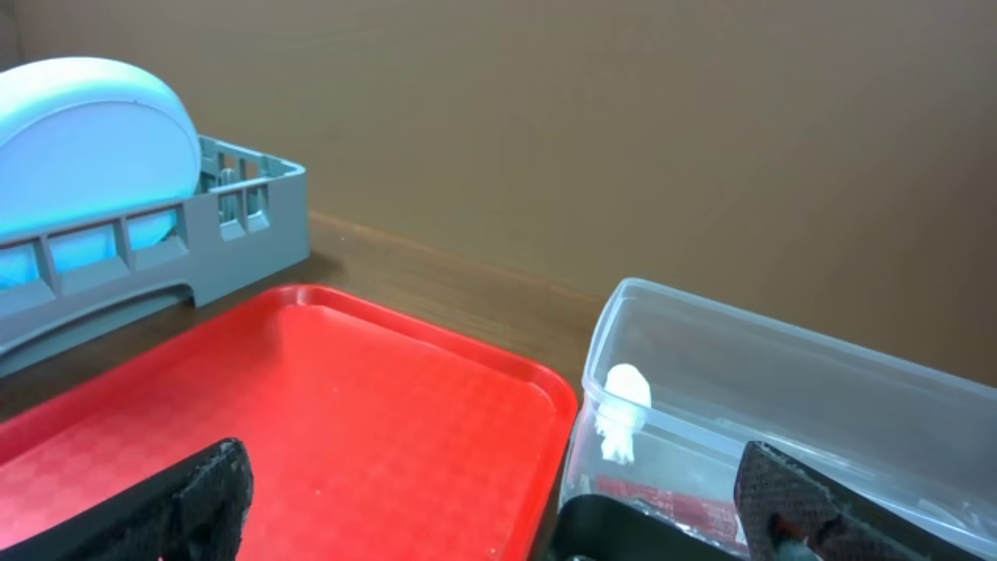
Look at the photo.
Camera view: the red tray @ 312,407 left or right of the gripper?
Left.
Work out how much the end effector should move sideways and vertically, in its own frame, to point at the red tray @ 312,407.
0.131 metres left / 0.162 metres down.
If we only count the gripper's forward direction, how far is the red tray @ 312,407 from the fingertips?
0.218 metres.
